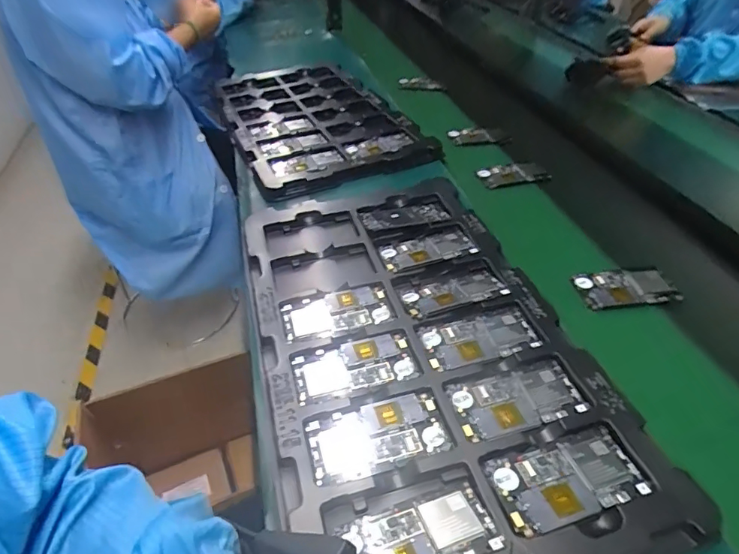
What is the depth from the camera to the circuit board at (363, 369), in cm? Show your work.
Opposite edges: (294, 381), (412, 354)
True span across the view ≈ 12.8 cm
Span in pixels = √((412 - 294)² + (381 - 354)²) = 121 px
Focal length ≈ 470 px
Distance = focal length · true span / span in pixels = 470 · 12.8 / 121 = 49.7 cm
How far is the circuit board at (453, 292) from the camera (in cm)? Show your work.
Opposite edges: (404, 307), (505, 284)
True span across the view ≈ 12.5 cm
Span in pixels = √((505 - 404)² + (307 - 284)²) = 104 px
Distance = focal length · true span / span in pixels = 470 · 12.5 / 104 = 56.5 cm
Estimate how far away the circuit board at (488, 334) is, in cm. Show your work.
Opposite edges: (425, 352), (532, 326)
True span across the view ≈ 12.2 cm
Span in pixels = √((532 - 425)² + (352 - 326)²) = 110 px
Distance = focal length · true span / span in pixels = 470 · 12.2 / 110 = 52.1 cm
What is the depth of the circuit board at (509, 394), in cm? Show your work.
Opposite edges: (456, 415), (575, 384)
True span across the view ≈ 12.1 cm
Span in pixels = √((575 - 456)² + (415 - 384)²) = 123 px
Distance = focal length · true span / span in pixels = 470 · 12.1 / 123 = 46.2 cm
